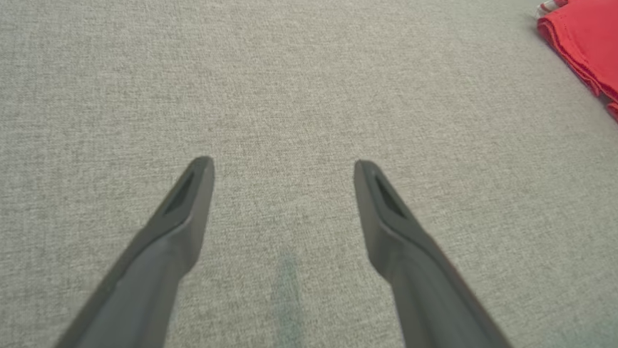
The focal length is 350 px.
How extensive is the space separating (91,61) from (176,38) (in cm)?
4.8

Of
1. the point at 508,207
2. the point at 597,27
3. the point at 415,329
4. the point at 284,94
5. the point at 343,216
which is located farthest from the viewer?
the point at 597,27

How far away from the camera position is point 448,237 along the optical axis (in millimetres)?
191

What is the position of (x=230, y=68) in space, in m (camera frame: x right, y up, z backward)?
(-0.045, 0.059, -0.189)

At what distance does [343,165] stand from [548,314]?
0.13 metres

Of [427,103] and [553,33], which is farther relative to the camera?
[553,33]

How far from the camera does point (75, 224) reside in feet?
0.41

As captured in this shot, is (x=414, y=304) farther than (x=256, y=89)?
No

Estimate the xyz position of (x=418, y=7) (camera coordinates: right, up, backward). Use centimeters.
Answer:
(9.3, 14.4, -30.3)

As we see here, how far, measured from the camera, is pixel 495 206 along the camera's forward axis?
0.21 metres

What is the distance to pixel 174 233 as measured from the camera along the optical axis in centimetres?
7.6

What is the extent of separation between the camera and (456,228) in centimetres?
19.6

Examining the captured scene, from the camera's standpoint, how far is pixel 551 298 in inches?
7.92

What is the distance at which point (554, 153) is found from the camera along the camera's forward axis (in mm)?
260

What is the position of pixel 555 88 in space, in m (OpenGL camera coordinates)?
(0.207, 0.073, -0.310)

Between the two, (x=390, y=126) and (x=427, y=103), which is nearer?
(x=390, y=126)

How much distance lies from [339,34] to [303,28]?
0.03 meters

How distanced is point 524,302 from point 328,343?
0.11 metres

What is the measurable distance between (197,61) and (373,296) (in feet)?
0.49

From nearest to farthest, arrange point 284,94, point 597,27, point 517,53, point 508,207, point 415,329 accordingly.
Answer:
point 415,329
point 284,94
point 508,207
point 517,53
point 597,27

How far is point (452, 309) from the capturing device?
66 millimetres

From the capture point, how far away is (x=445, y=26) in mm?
300
